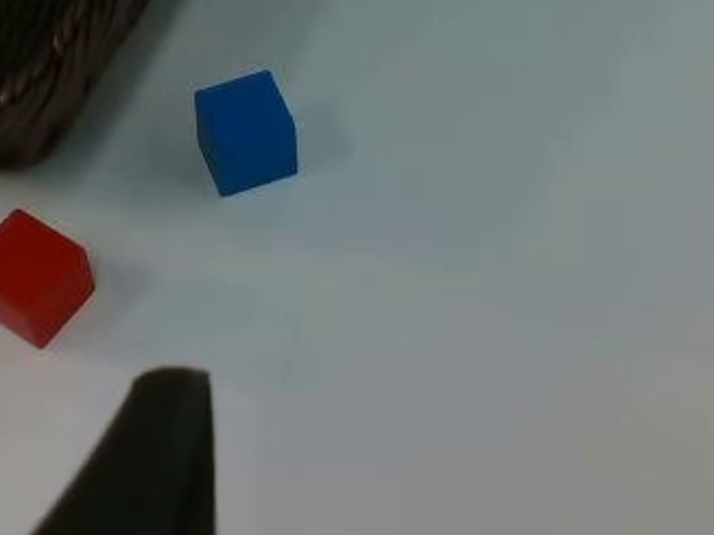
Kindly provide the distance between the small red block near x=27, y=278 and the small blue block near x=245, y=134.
About 3.5 in, straight-line.
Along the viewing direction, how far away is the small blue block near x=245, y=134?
Maybe 18.2 in.
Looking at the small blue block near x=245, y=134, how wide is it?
Best guess: 1.5 in.
